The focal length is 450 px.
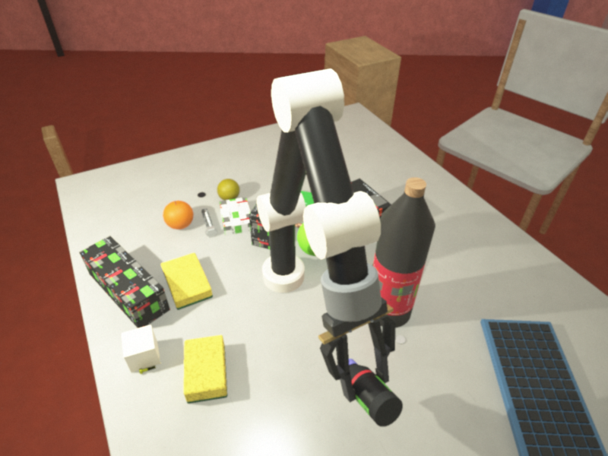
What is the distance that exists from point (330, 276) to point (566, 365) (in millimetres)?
513

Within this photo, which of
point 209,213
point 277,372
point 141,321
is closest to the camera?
point 277,372

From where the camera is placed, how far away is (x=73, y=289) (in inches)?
69.46

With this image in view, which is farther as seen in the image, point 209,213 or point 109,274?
point 209,213

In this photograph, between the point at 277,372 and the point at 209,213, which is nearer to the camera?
the point at 277,372

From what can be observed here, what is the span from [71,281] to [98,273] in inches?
42.42

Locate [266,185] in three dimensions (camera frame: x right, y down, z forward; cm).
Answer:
(-9.9, -11.1, 118.6)

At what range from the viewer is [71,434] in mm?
1357

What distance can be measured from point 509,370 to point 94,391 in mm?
1263

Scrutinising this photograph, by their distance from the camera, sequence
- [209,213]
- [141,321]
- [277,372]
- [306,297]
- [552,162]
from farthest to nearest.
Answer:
[552,162] > [209,213] > [306,297] > [141,321] > [277,372]

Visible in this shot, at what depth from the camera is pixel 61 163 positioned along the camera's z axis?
1822 millimetres

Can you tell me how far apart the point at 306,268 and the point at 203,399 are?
34.4 cm

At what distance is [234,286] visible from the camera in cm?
93.4

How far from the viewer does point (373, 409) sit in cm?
60.5

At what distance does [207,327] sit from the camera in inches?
33.87

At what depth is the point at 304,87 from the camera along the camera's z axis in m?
0.539

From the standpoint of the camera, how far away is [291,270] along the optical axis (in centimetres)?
91.1

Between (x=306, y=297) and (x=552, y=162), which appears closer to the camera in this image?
(x=306, y=297)

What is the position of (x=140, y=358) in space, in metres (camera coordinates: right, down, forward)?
(-0.280, 0.223, 0.772)

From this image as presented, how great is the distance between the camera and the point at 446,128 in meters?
2.692

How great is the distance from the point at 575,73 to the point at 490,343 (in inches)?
50.62

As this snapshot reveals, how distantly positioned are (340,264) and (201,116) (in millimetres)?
2436

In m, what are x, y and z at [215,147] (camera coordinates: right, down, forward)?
(-0.259, -0.236, 1.321)
